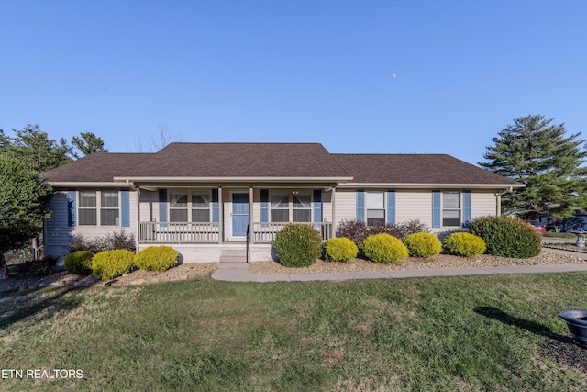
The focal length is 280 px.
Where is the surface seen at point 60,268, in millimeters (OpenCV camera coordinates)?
(-8981, 2799, 10961)

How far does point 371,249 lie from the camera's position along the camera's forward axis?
30.1 feet

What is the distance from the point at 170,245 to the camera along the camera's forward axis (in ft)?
32.9

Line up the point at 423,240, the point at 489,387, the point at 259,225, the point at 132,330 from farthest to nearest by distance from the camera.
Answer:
the point at 259,225 → the point at 423,240 → the point at 132,330 → the point at 489,387

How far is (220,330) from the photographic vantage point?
15.1 feet

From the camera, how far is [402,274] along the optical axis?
800 cm

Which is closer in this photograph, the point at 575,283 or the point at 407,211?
the point at 575,283

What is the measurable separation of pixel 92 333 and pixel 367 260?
7.73m

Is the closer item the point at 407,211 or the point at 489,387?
the point at 489,387

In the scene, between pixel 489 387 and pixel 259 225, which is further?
pixel 259 225

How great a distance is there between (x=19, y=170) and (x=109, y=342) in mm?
8599

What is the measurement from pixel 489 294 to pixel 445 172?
26.3 ft

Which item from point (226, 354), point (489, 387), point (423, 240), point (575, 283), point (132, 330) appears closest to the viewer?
point (489, 387)

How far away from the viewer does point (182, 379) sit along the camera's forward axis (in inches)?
131

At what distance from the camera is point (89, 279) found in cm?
844

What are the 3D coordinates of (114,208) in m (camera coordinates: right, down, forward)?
(-7.35, 0.53, 11.63)

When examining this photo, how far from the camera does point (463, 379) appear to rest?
130 inches

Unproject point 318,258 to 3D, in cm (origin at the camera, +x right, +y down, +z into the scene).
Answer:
(88, 218, 994)

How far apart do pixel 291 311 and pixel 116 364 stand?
2.78 meters

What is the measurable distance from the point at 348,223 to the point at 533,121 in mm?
24331

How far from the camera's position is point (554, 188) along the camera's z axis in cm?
2192

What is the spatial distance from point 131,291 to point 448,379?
6761mm

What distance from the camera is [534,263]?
907cm
